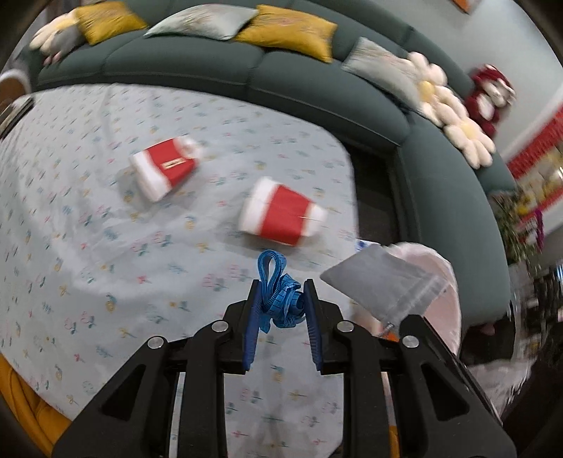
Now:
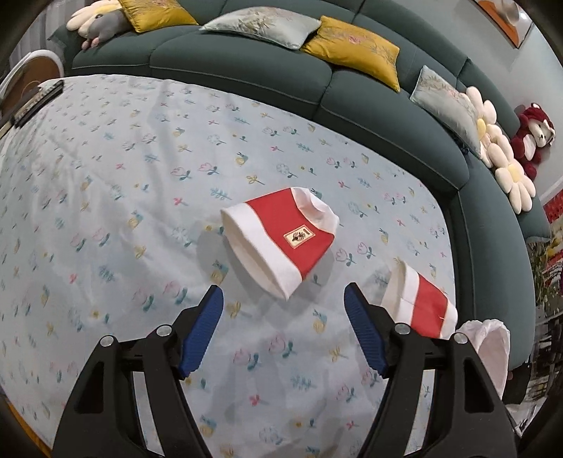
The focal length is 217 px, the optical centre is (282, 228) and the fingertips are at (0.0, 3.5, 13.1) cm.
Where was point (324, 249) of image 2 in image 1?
[188, 169]
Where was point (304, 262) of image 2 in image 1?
[170, 176]
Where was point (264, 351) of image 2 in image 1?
[150, 242]
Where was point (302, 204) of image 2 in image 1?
[180, 145]
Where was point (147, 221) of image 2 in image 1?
[92, 175]
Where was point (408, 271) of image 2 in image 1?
[263, 180]
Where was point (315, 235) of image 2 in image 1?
[184, 162]
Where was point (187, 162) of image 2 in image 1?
[119, 137]
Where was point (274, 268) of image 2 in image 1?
[149, 180]
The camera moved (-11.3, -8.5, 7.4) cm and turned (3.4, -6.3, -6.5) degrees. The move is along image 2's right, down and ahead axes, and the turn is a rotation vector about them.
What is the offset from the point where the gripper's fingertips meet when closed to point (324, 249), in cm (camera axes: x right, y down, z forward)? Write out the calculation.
Match in image 1: (188, 169)
Lens distortion: too large to triangulate
Depth ≈ 17.7 cm
Right of the camera = (x − centre x) × depth / focal length = (324 − 282) × 17.7 / 217 = 3.4 cm
Down from the camera = (y − centre y) × depth / focal length = (249 − 228) × 17.7 / 217 = 1.7 cm
From the fingertips = (right, down, depth) − fingertips = (3.4, 1.7, 17.7) − (0.0, 3.5, 13.1) = (3.4, -1.8, 4.6) cm
Would the fingertips close on that exact spot? no
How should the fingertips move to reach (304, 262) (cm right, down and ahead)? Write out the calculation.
Match in image 1: (170, 176)
Lens distortion: too large to triangulate
Depth ≈ 16.4 cm
Right of the camera = (x − centre x) × depth / focal length = (304 − 282) × 16.4 / 217 = 1.7 cm
Down from the camera = (y − centre y) × depth / focal length = (262 − 228) × 16.4 / 217 = 2.6 cm
From the fingertips = (right, down, depth) − fingertips = (1.7, 2.6, 16.4) − (0.0, 3.5, 13.1) = (1.7, -0.9, 3.3) cm
Would the fingertips close on that exact spot? no
